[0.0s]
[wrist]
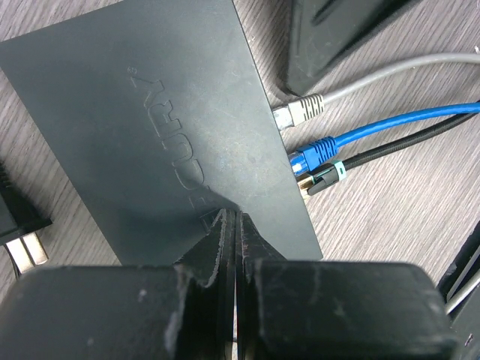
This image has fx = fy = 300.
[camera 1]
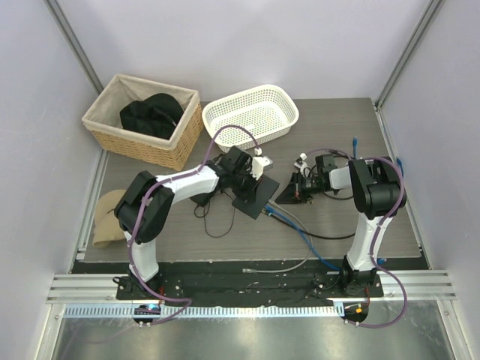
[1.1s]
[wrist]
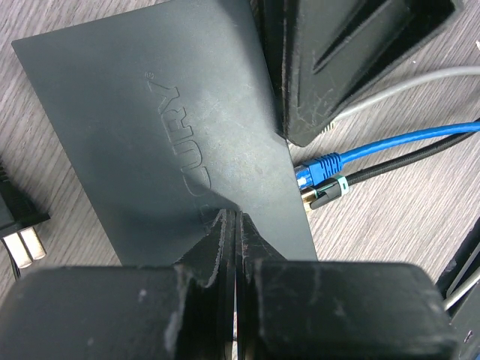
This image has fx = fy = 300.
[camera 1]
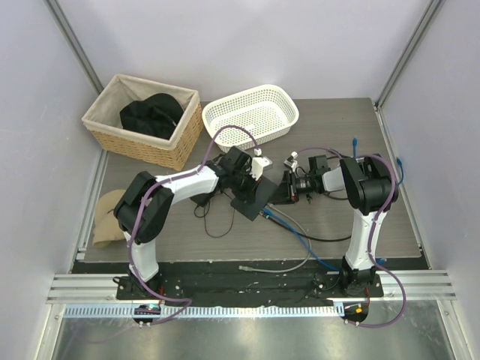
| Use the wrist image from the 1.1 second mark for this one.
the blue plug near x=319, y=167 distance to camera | 169mm |
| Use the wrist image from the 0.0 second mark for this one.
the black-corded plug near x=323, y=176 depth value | 168mm |
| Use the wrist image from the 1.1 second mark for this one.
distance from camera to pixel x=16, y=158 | 143mm |
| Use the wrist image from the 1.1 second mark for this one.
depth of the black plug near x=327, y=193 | 171mm |
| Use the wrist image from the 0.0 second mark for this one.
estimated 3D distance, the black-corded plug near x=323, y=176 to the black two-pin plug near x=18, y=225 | 156mm |
